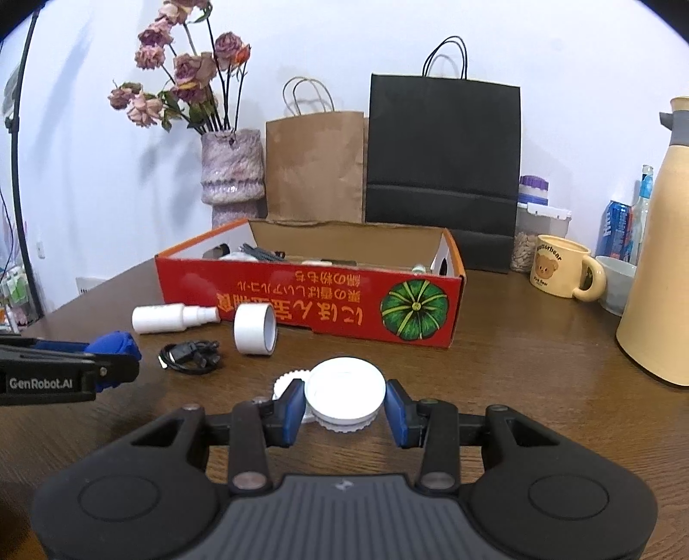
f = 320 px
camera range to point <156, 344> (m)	0.285
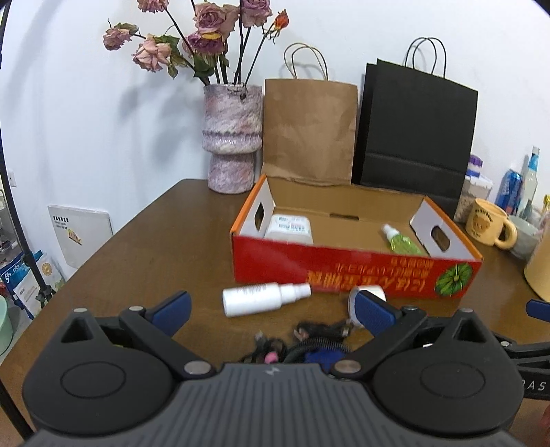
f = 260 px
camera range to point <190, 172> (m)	0.676
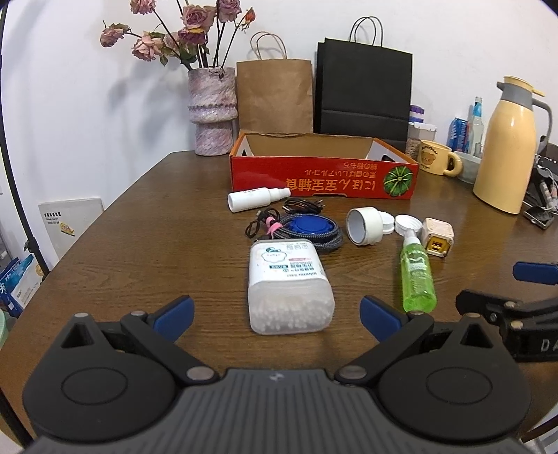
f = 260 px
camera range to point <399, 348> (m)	0.069
